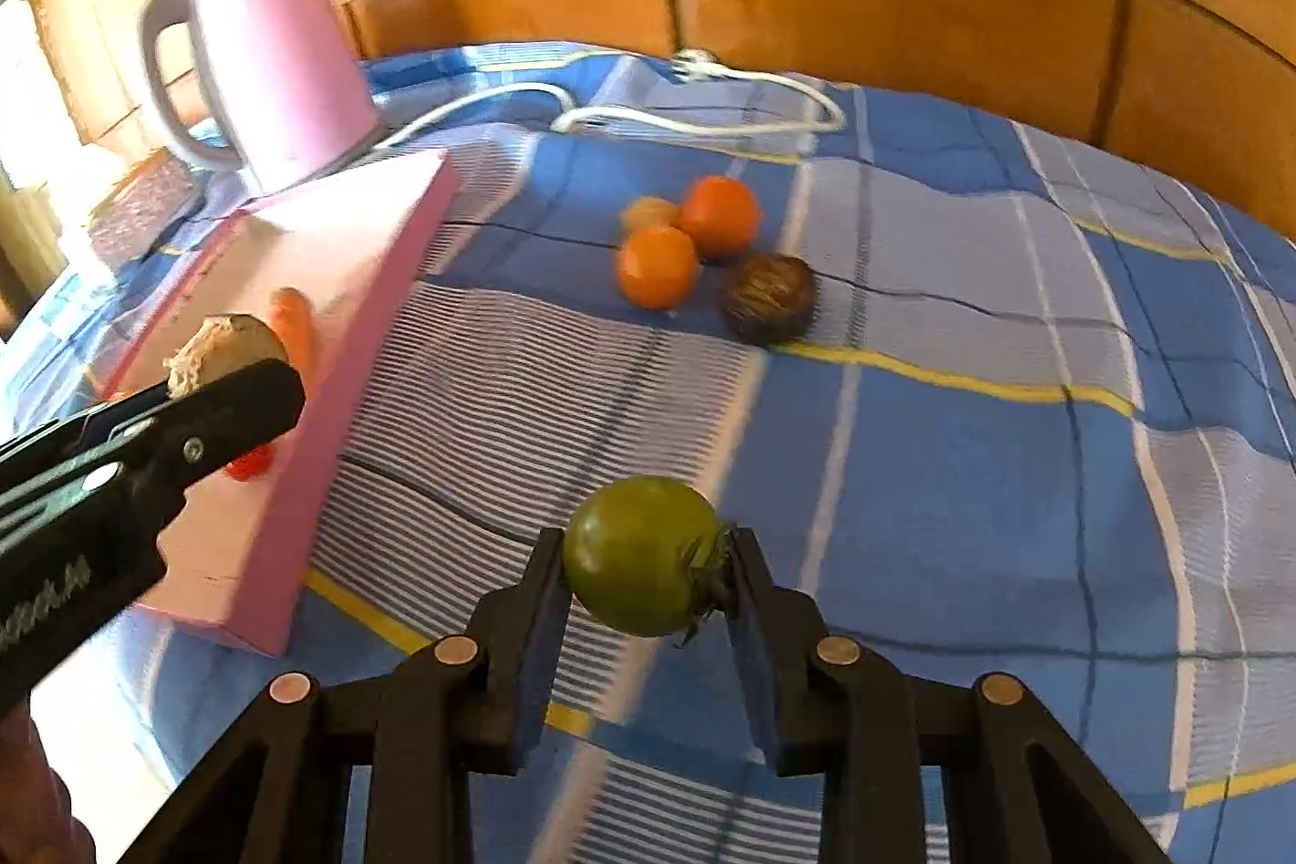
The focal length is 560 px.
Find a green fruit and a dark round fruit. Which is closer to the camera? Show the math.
Green fruit: pixel (644, 548), depth ≈ 9.8 cm
Dark round fruit: pixel (771, 294), depth ≈ 20.5 cm
Depths: 9.8 < 20.5
Closer to the camera: green fruit
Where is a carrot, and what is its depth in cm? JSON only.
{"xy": [289, 310], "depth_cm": 21.6}
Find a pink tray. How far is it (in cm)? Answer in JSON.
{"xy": [349, 235], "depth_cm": 30.6}
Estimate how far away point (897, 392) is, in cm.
19.0
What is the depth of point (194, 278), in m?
0.280
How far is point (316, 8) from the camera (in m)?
0.314
